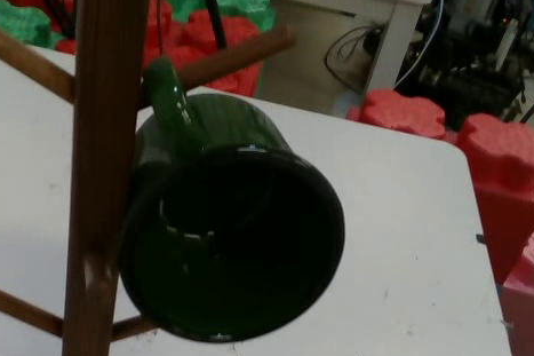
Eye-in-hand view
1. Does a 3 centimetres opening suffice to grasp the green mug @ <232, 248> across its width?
no
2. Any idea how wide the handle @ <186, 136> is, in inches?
0.5 inches
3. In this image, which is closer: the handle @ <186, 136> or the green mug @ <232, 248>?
the handle
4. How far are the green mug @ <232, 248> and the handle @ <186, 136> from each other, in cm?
9.8 centimetres
